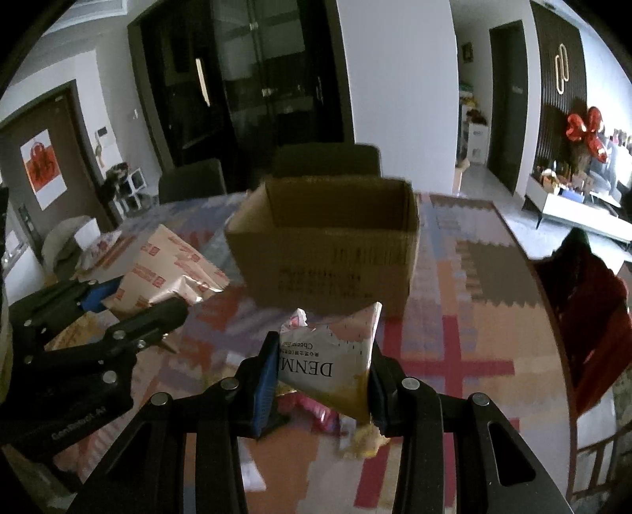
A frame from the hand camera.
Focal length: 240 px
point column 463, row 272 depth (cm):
38.2
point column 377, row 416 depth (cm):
7.4
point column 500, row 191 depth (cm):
210.4
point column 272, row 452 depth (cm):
22.1
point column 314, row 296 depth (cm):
33.2
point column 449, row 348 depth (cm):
28.8
